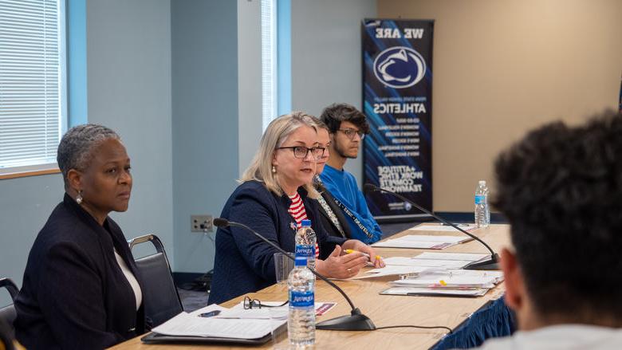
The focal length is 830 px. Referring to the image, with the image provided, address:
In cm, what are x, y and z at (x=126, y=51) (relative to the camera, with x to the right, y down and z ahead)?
(-124, -83, 560)

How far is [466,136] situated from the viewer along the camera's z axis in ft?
33.7

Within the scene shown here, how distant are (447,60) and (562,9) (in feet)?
4.80

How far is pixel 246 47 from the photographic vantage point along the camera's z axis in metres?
6.53

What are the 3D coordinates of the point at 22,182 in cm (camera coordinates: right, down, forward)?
(-156, 4, 450)

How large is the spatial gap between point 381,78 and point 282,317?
774 cm

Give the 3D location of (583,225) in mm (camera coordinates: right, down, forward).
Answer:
(276, 51, 845)

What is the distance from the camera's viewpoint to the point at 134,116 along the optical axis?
573 cm

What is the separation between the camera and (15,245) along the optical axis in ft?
14.7

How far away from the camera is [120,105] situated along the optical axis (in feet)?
18.1

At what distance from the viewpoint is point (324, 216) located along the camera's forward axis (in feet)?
13.9

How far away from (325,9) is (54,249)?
701 centimetres

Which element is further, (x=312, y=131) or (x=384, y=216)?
(x=384, y=216)

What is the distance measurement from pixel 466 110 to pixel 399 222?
161 cm

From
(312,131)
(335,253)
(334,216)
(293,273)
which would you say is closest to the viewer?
(293,273)

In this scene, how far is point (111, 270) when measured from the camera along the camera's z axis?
261cm

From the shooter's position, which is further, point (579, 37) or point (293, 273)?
point (579, 37)

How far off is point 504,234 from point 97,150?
263 centimetres

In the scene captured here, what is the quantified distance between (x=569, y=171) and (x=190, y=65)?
18.8ft

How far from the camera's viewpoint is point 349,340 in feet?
7.39

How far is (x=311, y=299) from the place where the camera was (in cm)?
214

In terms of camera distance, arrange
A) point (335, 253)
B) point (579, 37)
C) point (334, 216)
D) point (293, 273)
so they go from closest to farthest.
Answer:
point (293, 273), point (335, 253), point (334, 216), point (579, 37)

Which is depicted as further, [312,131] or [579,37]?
[579,37]
